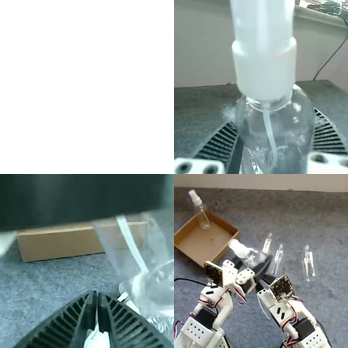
<question>Along the viewing direction, how far away is the point at (126, 288), in cm? Leave out the unit.</question>
<answer>25.3</answer>
<question>Less than 4 cm from the camera: is that where the point at (133, 177) is?</question>
<answer>no</answer>
<question>Estimate the real-world distance between the point at (21, 296) and the point at (12, 254). (in cm) Leave out the unit.</question>
<answer>6.3</answer>
<question>need distance the point at (96, 205) to the point at (133, 177)
(in cm) Leave out the unit.</question>
<answer>1.8</answer>
<question>which of the point at (30, 234) and the point at (12, 254) does the camera see from farther away</question>
<answer>point at (12, 254)</answer>
